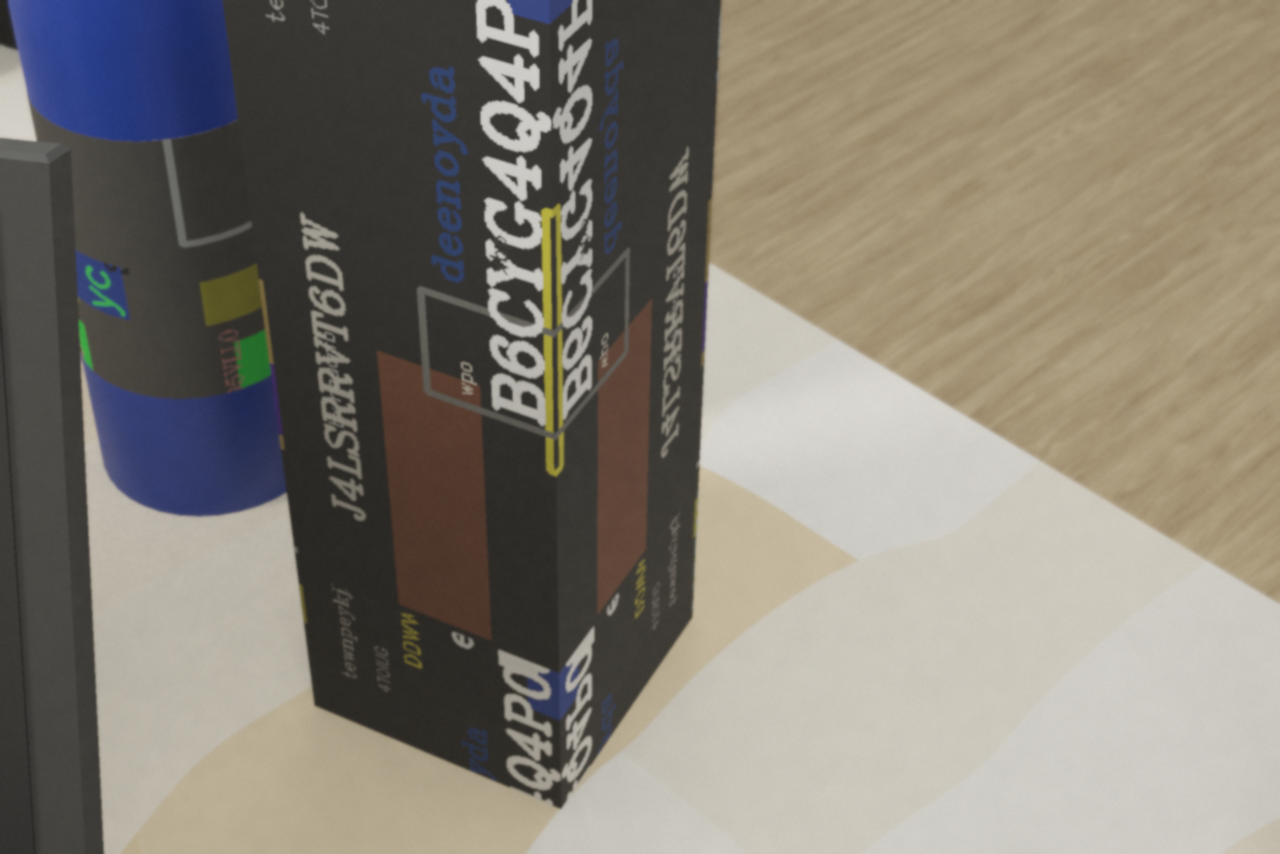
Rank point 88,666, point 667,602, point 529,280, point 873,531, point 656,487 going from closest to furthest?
1. point 88,666
2. point 529,280
3. point 656,487
4. point 667,602
5. point 873,531

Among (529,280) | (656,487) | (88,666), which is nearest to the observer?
(88,666)

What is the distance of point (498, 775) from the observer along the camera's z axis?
18.40 inches

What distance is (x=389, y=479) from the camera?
423 mm

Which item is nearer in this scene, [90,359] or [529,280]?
[529,280]

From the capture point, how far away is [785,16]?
94.41 inches

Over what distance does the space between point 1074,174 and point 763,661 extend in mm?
1739

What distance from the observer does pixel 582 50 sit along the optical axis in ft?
1.14

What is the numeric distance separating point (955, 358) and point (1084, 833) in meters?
1.48

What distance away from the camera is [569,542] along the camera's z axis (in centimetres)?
41.6

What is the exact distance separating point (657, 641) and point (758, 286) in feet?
5.00

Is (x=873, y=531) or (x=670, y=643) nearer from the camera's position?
(x=670, y=643)

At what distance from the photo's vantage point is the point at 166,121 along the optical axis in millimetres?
459

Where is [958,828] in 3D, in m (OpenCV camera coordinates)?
(0.072, 0.090, 0.463)

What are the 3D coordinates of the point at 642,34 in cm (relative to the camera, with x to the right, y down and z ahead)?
(0.0, -7.0, 36.9)

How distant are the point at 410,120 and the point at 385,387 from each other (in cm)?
6.5

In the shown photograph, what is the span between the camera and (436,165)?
1.195 ft

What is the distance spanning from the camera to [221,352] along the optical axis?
1.652ft

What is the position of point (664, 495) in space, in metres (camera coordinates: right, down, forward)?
(0.005, 0.015, 0.461)

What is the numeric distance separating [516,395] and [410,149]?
5.3cm

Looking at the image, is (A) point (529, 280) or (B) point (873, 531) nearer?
(A) point (529, 280)

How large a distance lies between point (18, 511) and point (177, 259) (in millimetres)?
163

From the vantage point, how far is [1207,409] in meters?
1.87
